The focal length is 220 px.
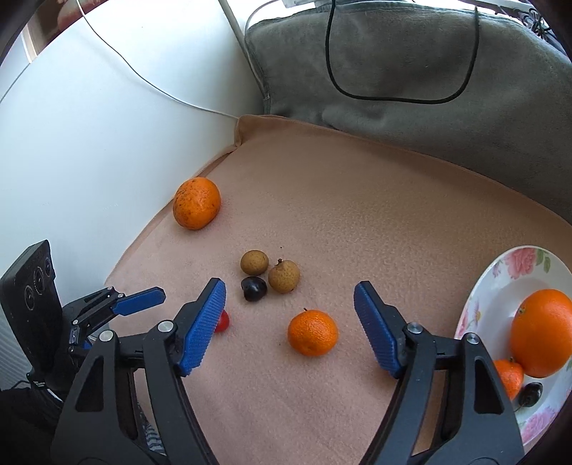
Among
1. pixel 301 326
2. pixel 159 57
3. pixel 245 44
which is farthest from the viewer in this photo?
pixel 245 44

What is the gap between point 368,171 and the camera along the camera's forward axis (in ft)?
0.80

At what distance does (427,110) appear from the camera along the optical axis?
17.0 cm

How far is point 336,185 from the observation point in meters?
0.25

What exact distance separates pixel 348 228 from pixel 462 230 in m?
0.12

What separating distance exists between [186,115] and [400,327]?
1.238ft

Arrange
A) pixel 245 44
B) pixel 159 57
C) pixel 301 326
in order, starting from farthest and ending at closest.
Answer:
pixel 245 44 → pixel 159 57 → pixel 301 326

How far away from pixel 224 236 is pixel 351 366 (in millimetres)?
199

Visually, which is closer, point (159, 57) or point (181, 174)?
point (159, 57)

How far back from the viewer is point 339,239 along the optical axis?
0.686ft

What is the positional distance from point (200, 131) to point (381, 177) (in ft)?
0.96

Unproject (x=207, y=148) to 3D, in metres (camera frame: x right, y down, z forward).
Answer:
(-0.141, -0.137, 0.354)

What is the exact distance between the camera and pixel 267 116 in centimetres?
34.0

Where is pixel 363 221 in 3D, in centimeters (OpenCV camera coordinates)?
(7.5, -0.4, 21.1)

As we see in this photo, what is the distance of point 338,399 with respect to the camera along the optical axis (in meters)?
0.12

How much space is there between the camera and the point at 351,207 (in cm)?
22.6

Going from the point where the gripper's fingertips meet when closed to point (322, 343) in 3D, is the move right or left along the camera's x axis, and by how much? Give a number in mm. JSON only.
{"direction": "right", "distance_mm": 23}

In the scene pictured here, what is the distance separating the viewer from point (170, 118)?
28.2 centimetres

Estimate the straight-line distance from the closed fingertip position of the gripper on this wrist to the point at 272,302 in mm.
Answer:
73

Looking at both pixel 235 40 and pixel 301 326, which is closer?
pixel 301 326

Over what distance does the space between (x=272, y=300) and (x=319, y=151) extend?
0.21 meters

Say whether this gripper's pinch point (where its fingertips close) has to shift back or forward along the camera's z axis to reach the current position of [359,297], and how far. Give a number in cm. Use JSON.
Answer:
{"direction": "back", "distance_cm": 2.6}

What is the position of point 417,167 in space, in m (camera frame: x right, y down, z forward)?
(0.153, -0.069, 0.221)

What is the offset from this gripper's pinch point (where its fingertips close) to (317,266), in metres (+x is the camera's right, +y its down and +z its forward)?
(0.026, 0.001, 0.072)

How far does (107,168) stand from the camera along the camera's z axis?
0.24 m

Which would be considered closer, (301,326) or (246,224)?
(301,326)

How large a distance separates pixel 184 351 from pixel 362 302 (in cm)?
8.1
